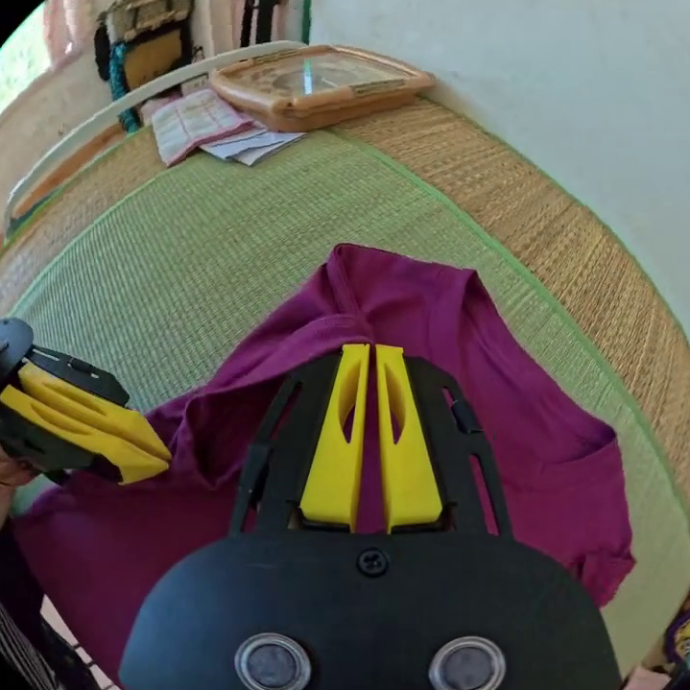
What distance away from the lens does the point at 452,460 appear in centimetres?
6.7

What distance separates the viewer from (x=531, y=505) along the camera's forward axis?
15.4 cm

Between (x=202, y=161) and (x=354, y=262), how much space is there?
0.28 meters

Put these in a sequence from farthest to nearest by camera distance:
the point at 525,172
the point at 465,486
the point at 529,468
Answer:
the point at 525,172, the point at 529,468, the point at 465,486

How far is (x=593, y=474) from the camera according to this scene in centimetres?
15.4

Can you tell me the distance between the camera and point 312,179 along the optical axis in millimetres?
272

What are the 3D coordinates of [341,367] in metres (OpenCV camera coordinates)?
(-0.002, 0.008, 0.103)

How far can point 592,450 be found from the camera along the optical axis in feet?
0.53

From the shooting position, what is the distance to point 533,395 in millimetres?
180

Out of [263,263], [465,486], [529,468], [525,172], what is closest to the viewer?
[465,486]

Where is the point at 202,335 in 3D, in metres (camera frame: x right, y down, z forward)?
(-0.118, -0.008, 0.206)

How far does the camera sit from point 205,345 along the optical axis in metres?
0.20

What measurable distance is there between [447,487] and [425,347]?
0.15m

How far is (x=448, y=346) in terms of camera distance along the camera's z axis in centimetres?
19.4

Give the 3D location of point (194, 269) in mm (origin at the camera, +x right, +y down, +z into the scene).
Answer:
(-143, -71, 230)

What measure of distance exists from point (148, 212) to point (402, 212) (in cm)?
30.2

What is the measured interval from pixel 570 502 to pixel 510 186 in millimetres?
378

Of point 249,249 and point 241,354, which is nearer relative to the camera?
point 241,354

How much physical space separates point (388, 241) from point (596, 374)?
25.0cm

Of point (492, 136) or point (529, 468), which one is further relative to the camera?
point (492, 136)

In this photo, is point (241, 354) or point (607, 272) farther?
point (607, 272)

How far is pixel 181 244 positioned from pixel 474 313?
0.945 feet

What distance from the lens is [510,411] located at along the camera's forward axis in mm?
179
